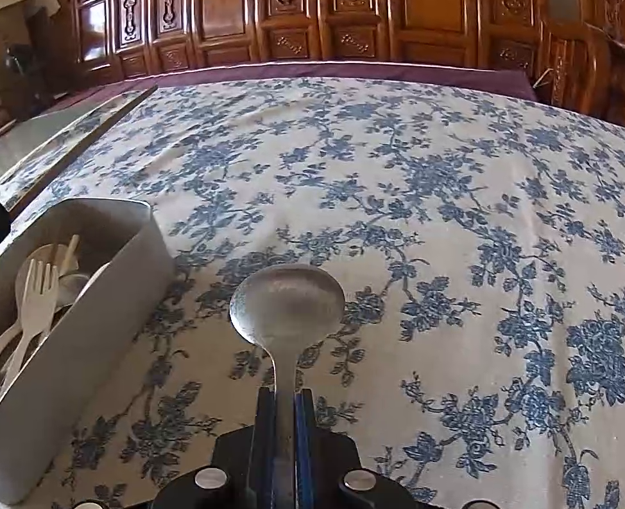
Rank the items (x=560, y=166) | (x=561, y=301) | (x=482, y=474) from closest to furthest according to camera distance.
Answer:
(x=482, y=474), (x=561, y=301), (x=560, y=166)

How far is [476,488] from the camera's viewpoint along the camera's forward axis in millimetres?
143

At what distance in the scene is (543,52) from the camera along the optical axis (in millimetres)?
863

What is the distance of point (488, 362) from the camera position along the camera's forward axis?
0.194 m

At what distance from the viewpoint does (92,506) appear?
0.058 m

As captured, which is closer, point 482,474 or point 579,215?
point 482,474

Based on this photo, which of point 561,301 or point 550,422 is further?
point 561,301

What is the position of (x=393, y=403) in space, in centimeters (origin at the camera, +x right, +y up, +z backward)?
(4.1, -7.2, -18.2)

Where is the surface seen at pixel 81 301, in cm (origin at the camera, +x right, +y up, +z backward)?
(-12.1, -2.2, -18.2)

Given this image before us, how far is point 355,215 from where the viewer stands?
0.302 meters

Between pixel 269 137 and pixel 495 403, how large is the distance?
1.174 feet

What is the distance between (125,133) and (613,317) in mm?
619

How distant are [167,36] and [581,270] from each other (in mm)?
1580

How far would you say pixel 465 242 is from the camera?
269 mm

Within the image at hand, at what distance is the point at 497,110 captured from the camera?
1.529 feet

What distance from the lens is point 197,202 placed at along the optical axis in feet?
1.117

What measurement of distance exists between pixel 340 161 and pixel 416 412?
0.838 feet
